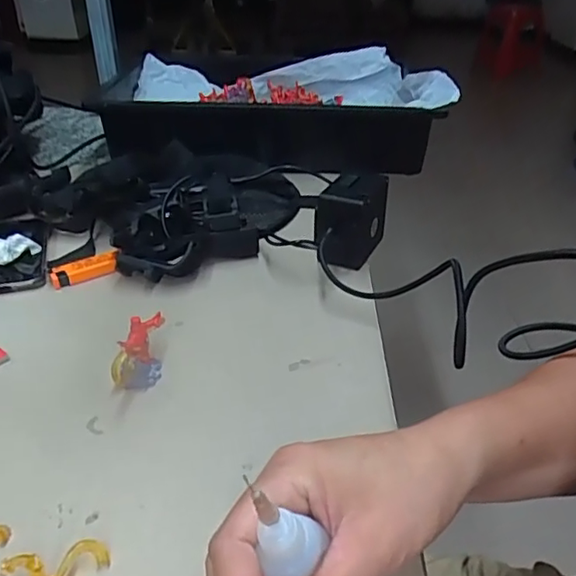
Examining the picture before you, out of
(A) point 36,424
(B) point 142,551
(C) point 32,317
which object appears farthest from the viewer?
(C) point 32,317

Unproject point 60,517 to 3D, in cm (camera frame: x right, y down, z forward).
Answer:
(-12.9, 13.0, 31.9)

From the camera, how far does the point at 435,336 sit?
1335 millimetres

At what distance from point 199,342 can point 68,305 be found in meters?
0.132

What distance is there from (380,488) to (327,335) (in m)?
0.231

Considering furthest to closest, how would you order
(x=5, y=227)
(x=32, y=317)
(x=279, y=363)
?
1. (x=5, y=227)
2. (x=32, y=317)
3. (x=279, y=363)

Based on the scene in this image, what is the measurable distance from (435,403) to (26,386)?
1.089 m

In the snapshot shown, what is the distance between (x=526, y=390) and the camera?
321 mm

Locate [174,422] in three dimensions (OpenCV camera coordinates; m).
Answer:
(-0.077, 0.092, 0.383)

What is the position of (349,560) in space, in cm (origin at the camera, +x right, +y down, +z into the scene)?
(2.3, 10.3, 21.2)

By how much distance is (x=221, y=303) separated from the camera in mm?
500

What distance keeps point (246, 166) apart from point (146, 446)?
0.440 meters

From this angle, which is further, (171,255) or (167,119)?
(167,119)

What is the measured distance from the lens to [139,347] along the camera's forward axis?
0.398 m

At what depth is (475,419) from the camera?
27.8 cm

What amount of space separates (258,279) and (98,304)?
14.5cm

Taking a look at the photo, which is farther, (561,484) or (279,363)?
(279,363)

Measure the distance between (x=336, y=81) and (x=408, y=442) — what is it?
0.803 meters

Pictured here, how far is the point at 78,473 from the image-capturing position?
34.4cm

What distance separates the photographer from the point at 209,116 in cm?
70.3

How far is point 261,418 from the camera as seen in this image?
391 millimetres

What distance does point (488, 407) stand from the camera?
0.291 meters

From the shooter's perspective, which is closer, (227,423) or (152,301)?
(227,423)
